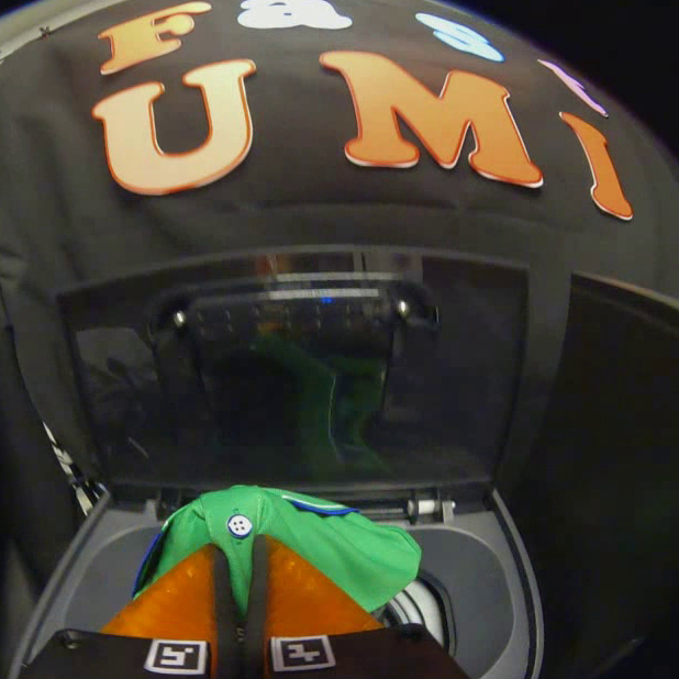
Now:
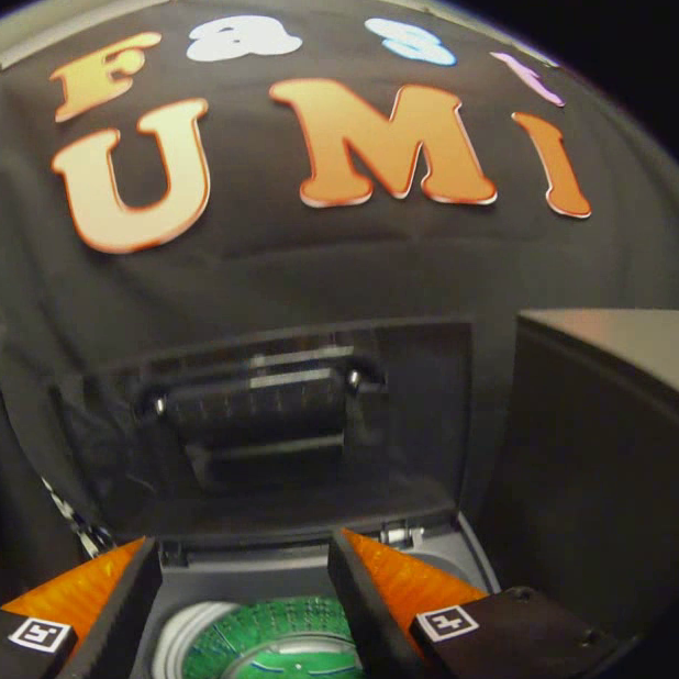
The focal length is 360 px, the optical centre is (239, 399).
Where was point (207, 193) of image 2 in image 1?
[248, 143]
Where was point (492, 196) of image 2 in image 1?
[539, 181]
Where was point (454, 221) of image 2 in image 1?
[500, 199]
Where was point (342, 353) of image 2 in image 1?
[389, 278]
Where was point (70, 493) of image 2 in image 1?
[71, 440]
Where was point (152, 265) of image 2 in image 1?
[185, 208]
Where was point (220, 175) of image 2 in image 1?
[263, 128]
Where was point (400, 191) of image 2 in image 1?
[447, 162]
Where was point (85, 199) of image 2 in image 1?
[122, 143]
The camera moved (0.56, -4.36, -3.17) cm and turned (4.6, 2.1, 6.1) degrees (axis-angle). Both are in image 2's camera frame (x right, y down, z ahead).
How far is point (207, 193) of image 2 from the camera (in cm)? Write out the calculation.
Match in image 1: (248, 143)
Lens distortion: too large to triangulate
Depth ~ 51.5 cm
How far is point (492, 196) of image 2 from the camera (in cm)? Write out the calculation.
Match in image 1: (539, 181)
Lens distortion: too large to triangulate
Depth ~ 41.9 cm
